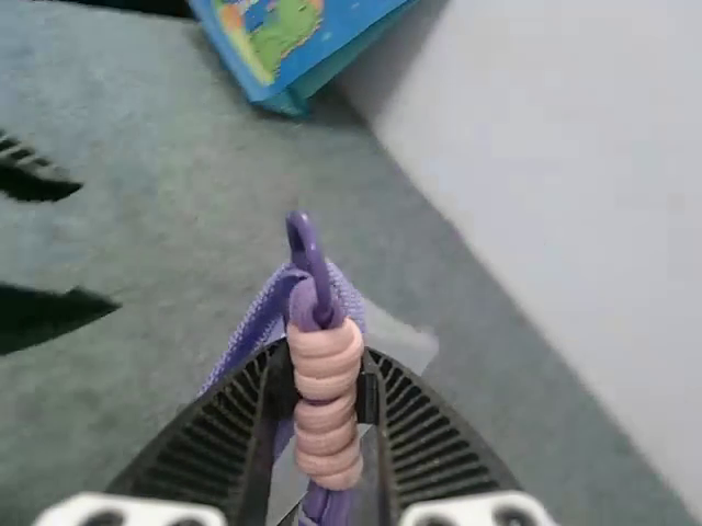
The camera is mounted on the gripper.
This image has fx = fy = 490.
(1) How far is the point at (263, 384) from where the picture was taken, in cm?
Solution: 10.7 cm from the camera.
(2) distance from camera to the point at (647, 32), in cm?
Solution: I'd estimate 38.7 cm.
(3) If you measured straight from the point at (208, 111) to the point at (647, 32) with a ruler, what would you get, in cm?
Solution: Estimated: 38.2 cm.
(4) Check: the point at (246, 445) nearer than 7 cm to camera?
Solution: no
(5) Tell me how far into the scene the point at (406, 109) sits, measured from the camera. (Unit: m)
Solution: The point at (406, 109) sits about 0.576 m away.
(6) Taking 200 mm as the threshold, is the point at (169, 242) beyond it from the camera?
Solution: yes
